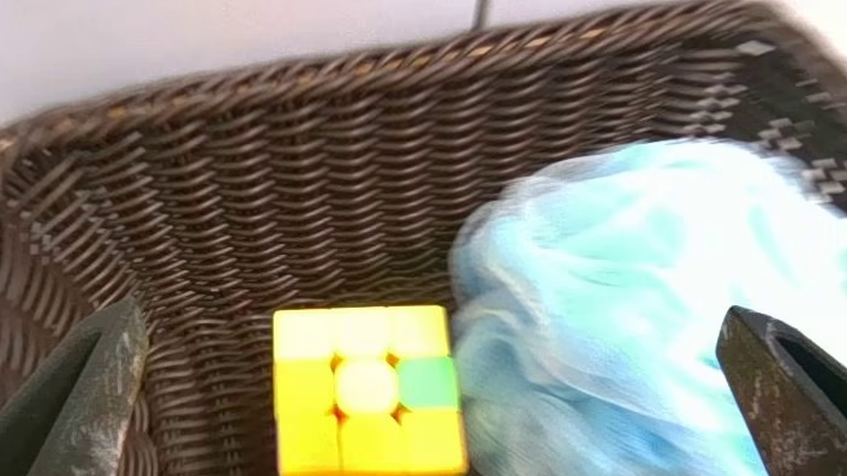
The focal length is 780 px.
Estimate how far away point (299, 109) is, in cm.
25.9
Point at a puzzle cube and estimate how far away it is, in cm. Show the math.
Pixel: (368, 404)
Endpoints: (276, 418), (458, 410)
Size in pixels = √((458 − 276)² + (418 − 410)²) = 182 px
Actual size ≈ 5.6 cm
Depth = focal length × actual size / size in pixels = 780 × 5.6 / 182 = 24.0 cm
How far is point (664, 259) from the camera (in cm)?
20.3
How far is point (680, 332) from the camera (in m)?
0.197
